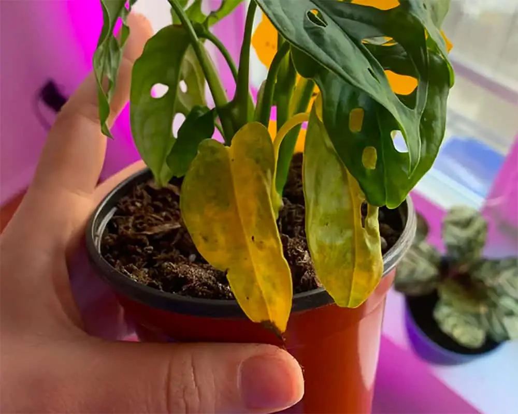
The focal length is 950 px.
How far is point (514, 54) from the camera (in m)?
0.439
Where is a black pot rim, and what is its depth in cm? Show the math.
Position in the image: (199, 302)
Edge pixels: (90, 261), (391, 269)
Span in pixels = sqrt((391 - 90)**2 + (269 - 261)**2) = 301 px
Real span ~ 9.9 cm
Depth = focal length * real span / span in pixels = 950 * 9.9 / 301 = 31.2 cm
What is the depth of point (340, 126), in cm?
25.9
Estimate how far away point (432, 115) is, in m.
0.266
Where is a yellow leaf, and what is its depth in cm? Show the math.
Position in the image: (339, 221)
Edge pixels: (317, 98), (359, 305)
Span in pixels = sqrt((359 - 317)**2 + (305 - 98)**2) = 211 px
Real span ~ 6.1 cm
Depth = focal length * real span / span in pixels = 950 * 6.1 / 211 = 27.5 cm
